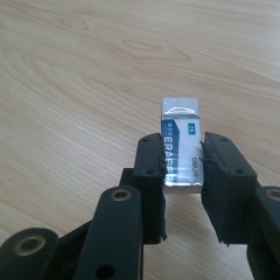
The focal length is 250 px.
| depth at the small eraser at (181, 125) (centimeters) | 10 |
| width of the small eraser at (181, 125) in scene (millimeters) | 13 |
